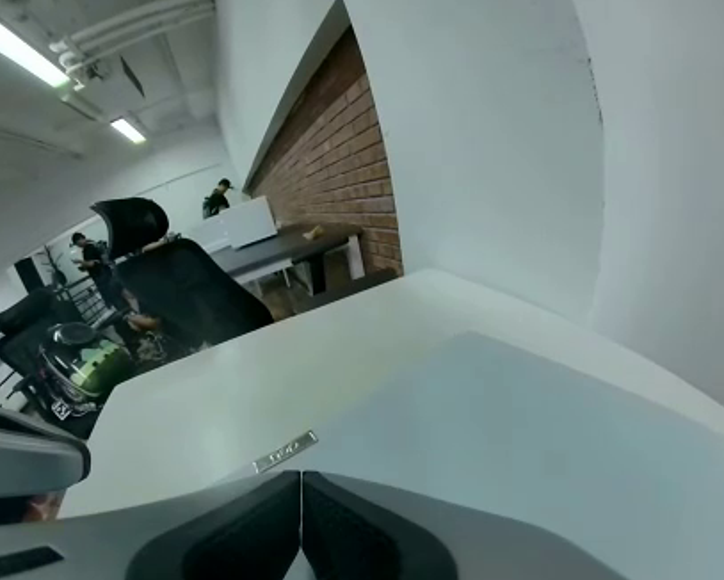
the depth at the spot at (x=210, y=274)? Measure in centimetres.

87.2

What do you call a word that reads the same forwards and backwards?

It's called a palindrome, like 'level'.

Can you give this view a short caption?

Gripper over a white office table

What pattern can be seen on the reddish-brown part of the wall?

Rows of bricks

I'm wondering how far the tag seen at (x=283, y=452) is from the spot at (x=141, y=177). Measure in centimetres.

542.1

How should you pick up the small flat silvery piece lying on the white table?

Grip it gently by its long edges, keeping the fingertips close to the tabletop without pressing hard into it.

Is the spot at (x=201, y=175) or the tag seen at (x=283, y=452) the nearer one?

tag seen at (x=283, y=452)

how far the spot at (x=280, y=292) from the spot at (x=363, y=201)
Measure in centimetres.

229.8

